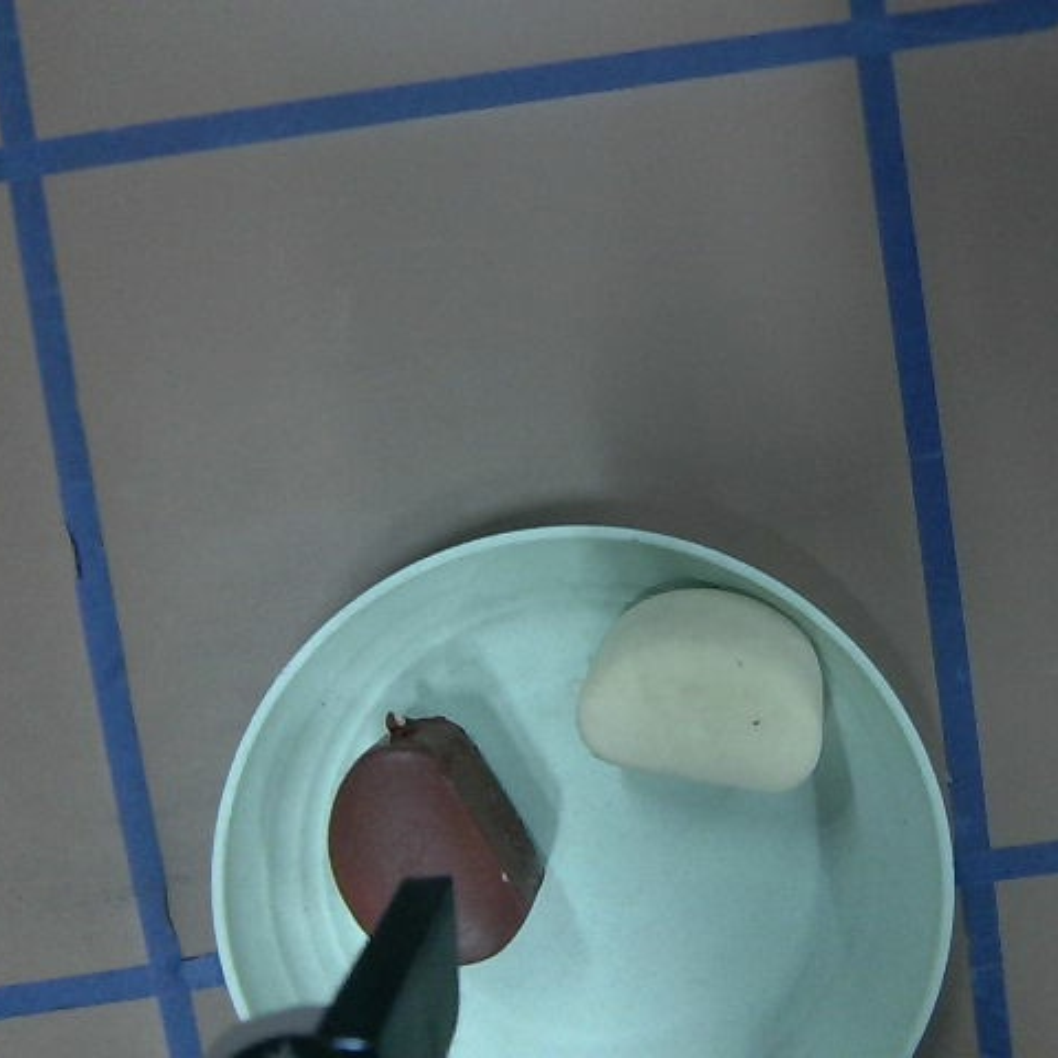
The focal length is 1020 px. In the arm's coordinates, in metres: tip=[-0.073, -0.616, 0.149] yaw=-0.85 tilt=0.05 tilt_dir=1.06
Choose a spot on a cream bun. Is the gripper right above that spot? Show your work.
Cream bun: at (702, 686)
Where the gripper would land: (737, 744)
Gap right in the image ≈ -0.008 m
Gap up in the image ≈ 0.014 m
Image right, in the arm's axes = (cos(yaw), sin(yaw)) = (cos(-0.85), sin(-0.85)) = (0.660, -0.751)
Image up, in the arm's axes = (-sin(yaw), cos(yaw)) = (0.751, 0.660)
Move = gap right × image right + gap up × image up = -0.008 × (0.660, -0.751) + 0.014 × (0.751, 0.660) = (0.005, 0.015) m
New position = tip + move = (-0.073, -0.616) + (0.005, 0.015) = (-0.068, -0.601) m
Length of the move = √(0.005² + 0.015²) = 0.016 m
Lined up (within 0.02 m)? 0.016 < 0.02, so yes
